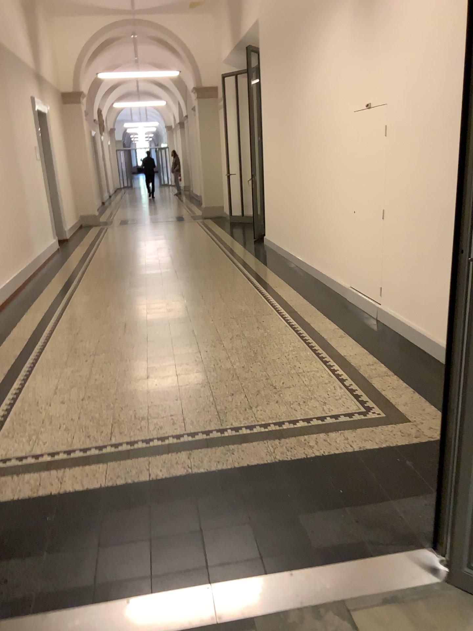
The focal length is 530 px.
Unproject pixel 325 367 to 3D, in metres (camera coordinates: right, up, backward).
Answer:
(0.60, -0.37, -3.63)

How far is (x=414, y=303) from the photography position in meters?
3.95

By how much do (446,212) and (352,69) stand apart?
183cm

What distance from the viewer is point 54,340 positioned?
4473 millimetres

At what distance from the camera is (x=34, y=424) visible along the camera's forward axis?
10.00 feet

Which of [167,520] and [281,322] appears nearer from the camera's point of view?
[167,520]

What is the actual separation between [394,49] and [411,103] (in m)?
0.49

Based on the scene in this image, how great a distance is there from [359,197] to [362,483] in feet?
9.84

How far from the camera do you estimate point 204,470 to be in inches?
98.3

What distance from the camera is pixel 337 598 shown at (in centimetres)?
174

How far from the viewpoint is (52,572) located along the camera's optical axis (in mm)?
1919

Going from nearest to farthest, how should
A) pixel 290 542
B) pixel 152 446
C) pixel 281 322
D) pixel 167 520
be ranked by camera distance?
pixel 290 542
pixel 167 520
pixel 152 446
pixel 281 322

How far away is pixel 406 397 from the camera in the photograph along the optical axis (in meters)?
3.12

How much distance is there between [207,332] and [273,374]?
1.07 meters

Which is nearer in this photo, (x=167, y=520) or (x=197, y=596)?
(x=197, y=596)

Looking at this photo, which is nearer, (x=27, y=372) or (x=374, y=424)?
(x=374, y=424)

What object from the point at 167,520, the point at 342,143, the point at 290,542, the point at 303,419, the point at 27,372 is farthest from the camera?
the point at 342,143

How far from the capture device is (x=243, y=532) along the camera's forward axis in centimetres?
207

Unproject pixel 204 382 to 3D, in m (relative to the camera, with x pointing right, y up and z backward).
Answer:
(-0.22, -0.45, -3.50)

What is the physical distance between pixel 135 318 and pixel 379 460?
3.04 metres

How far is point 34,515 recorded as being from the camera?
2.24m

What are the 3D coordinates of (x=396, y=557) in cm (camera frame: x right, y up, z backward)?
(57, -88, -190)

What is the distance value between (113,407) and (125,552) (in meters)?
1.30
